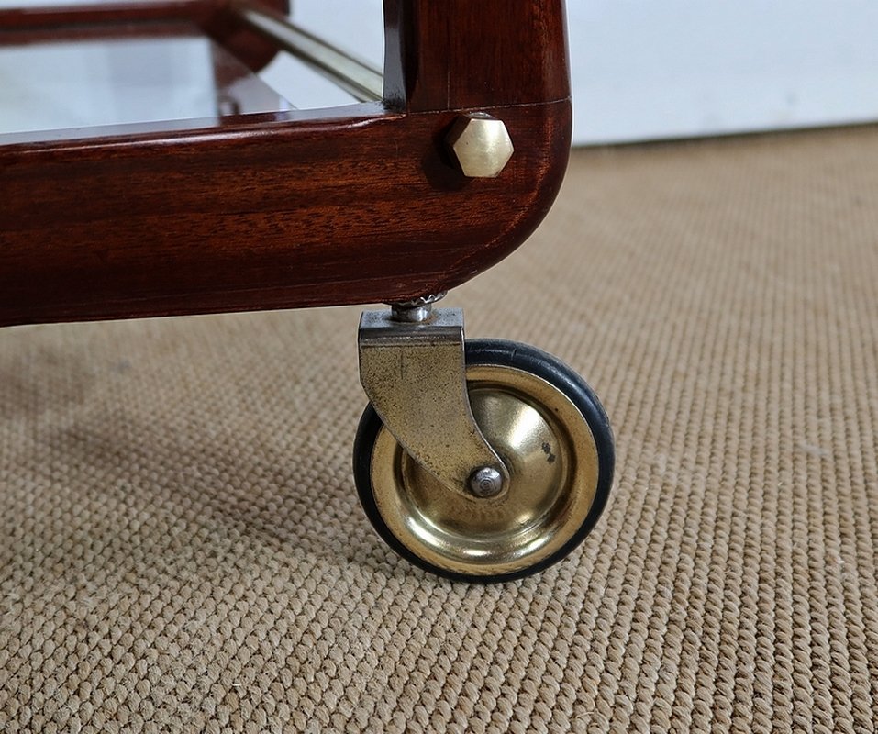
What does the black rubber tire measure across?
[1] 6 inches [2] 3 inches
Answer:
2
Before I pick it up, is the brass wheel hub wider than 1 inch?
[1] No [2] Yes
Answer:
2
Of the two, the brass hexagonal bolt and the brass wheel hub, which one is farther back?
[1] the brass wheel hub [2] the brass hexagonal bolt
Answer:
1
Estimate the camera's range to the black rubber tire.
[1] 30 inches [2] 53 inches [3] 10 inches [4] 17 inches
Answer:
4
